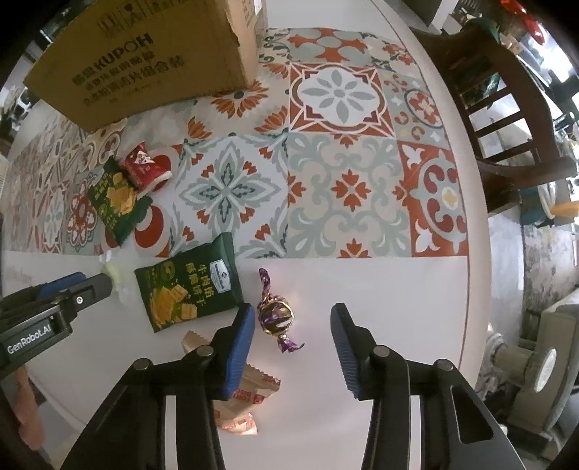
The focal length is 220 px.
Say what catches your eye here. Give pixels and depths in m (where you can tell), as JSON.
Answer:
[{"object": "wooden chair", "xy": [507, 109]}, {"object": "beige biscuit packet", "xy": [242, 409], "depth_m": 0.106}, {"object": "purple-and-gold twist-wrapped candy", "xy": [275, 313], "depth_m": 0.130}]

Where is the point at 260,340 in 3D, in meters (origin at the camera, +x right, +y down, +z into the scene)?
(-0.023, 0.063, 0.145)

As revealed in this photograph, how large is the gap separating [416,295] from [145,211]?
8.87 inches

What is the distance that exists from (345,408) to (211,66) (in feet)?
0.948

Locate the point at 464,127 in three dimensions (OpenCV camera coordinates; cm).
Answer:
(17.8, -12.6, 15.4)

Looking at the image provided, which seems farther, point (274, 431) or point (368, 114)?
point (368, 114)

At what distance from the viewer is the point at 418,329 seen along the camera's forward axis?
0.142 m

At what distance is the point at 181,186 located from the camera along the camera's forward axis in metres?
0.156

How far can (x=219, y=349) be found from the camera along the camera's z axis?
0.076 meters

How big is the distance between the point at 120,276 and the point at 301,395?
17.8 centimetres

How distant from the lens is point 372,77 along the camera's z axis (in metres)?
0.163

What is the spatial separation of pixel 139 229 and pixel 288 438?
0.215 meters

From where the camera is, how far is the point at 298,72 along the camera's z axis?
0.165 metres

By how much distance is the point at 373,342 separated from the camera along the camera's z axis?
0.258ft

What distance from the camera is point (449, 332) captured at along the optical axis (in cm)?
14.1

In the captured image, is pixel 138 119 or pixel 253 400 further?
pixel 138 119

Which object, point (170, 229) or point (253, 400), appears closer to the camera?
point (253, 400)

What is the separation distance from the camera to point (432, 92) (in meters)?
0.161
